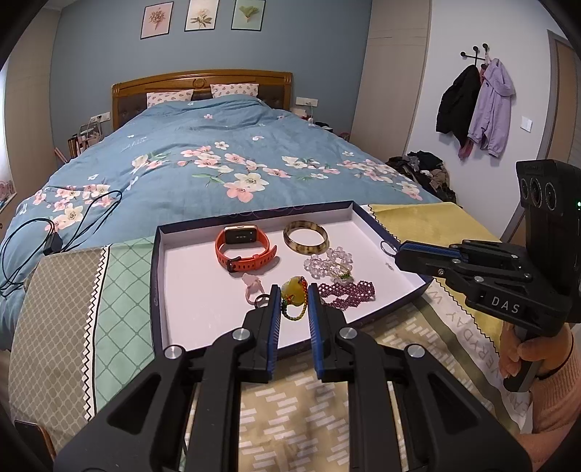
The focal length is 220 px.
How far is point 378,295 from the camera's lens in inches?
9.62

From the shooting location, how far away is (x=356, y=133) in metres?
2.448

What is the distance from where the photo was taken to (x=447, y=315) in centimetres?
22.2

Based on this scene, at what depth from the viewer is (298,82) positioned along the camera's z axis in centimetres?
198.1

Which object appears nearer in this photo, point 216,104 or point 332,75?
point 216,104

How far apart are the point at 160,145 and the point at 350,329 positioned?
2.995ft

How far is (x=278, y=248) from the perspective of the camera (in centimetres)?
28.9

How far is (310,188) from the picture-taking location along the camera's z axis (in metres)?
0.610

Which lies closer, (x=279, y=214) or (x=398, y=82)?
(x=279, y=214)

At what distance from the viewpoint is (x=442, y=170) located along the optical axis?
1422mm

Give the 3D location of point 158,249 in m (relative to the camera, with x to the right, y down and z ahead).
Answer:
(-0.158, 0.018, 0.229)

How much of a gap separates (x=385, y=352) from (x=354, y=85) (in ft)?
9.332

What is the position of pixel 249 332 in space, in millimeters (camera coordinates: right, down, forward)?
(-17, 38, 79)

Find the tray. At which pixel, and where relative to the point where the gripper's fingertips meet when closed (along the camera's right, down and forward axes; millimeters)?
[212, 308], offset (-80, 40, 73)

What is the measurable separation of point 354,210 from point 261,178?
33.6 centimetres

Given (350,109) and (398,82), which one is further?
(350,109)

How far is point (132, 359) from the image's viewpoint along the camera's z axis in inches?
5.47

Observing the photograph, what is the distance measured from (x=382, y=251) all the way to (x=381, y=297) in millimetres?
89
